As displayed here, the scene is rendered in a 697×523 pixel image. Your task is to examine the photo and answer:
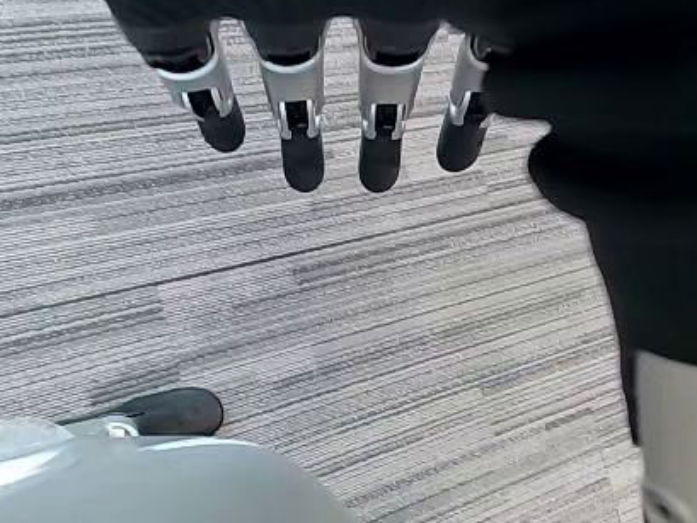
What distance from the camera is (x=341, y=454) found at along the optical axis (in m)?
0.600

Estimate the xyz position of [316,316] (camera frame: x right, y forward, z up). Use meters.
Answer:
(-0.037, 0.613, -0.064)

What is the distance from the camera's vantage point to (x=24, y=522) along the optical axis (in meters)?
0.163

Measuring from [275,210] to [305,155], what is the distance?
1.464ft

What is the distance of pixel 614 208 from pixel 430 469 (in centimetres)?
64.4

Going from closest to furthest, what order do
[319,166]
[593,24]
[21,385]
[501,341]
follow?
1. [593,24]
2. [319,166]
3. [21,385]
4. [501,341]

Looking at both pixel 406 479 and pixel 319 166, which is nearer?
pixel 319 166

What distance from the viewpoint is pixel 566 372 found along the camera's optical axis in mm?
724

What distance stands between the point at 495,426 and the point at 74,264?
533mm

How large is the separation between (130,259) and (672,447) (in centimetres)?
57.1

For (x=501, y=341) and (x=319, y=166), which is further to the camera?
(x=501, y=341)

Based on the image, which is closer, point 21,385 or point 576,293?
point 21,385

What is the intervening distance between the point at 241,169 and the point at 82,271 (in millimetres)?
201

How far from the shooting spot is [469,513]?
2.123 feet

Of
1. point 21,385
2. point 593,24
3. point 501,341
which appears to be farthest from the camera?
point 501,341

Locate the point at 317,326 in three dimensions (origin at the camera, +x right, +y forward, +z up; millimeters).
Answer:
(-35, 612, -76)

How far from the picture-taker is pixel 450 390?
0.659 meters

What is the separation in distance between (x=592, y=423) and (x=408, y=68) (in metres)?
0.735

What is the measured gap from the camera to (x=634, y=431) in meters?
0.071

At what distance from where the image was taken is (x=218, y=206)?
0.600 metres

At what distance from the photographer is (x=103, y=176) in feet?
1.876

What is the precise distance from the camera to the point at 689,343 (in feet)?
0.186

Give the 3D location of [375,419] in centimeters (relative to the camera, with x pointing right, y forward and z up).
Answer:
(3.3, 61.9, -19.0)
